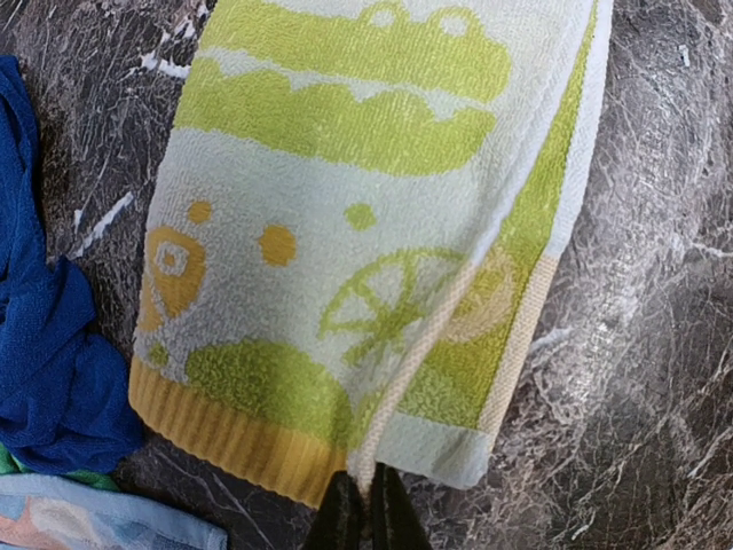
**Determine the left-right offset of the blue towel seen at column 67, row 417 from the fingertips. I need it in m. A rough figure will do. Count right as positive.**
-0.14

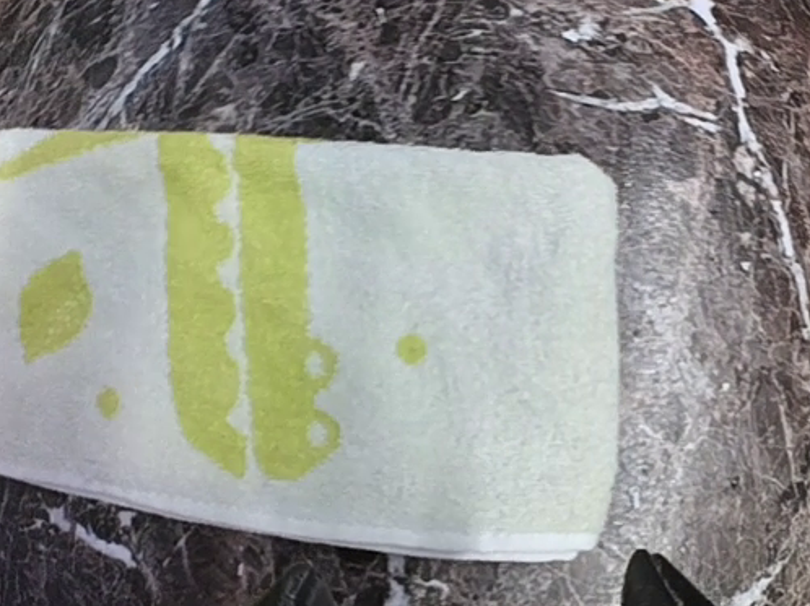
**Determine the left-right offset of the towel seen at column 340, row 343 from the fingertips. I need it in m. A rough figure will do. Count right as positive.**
-0.04

